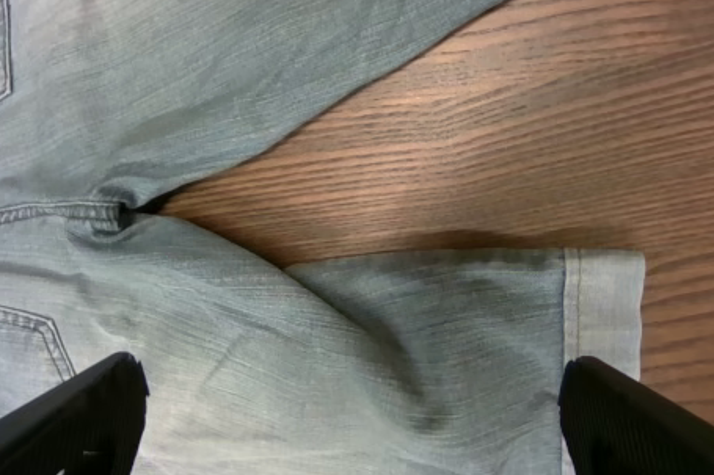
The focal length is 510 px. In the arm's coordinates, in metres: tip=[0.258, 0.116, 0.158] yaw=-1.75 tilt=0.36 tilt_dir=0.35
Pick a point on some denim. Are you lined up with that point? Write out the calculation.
Denim: at (96, 52)
Where the gripper would land: (416, 226)
Offset right in the image ≈ -0.182 m
Offset up in the image ≈ 0.093 m
Image right, in the arm's axes = (cos(yaw), sin(yaw)) = (cos(-1.75), sin(-1.75)) = (-0.178, -0.984)
Image up, in the arm's axes = (-sin(yaw), cos(yaw)) = (0.984, -0.178)
Move = offset right × image right + offset up × image up = -0.182 × (-0.178, -0.984) + 0.093 × (0.984, -0.178) = (0.124, 0.163) m
New position = tip + move = (0.258, 0.116) + (0.124, 0.163) = (0.382, 0.279) m
Distance to move = √(0.124² + 0.163²) = 0.205 m
Lined up (within 0.02 m)? 0.205 ≥ 0.02, so no
